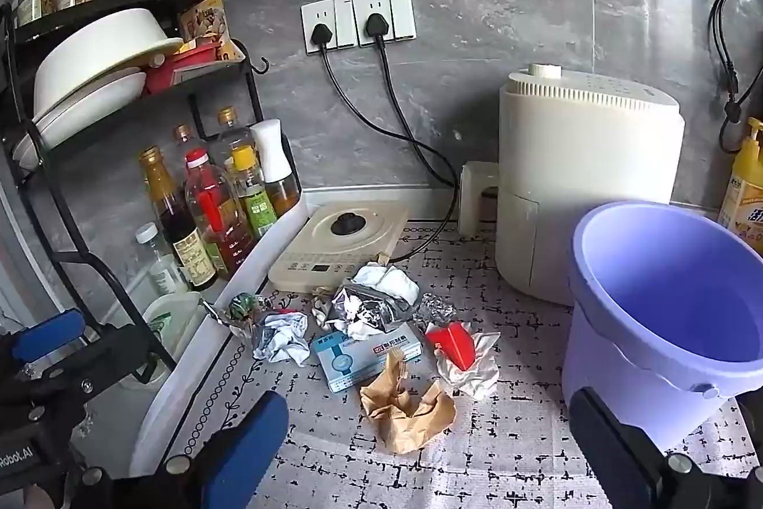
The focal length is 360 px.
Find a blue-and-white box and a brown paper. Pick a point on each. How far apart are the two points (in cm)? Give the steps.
Blue-and-white box: at (348, 361), depth ≈ 35.3 cm
Brown paper: at (405, 423), depth ≈ 28.3 cm
Gap across the image ≈ 7.4 cm
Depth gap = 35.3 − 28.3 = 7.0 cm
Distance = √(gap across the image² + depth gap²) = √(7.4² + 7.0²) = 10.2 cm
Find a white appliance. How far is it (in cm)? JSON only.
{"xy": [585, 143], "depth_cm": 27.8}
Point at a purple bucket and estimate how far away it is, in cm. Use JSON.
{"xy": [680, 325], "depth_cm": 29.6}
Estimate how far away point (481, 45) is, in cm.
41.7
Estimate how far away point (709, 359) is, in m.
0.146
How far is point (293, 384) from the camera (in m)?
0.363
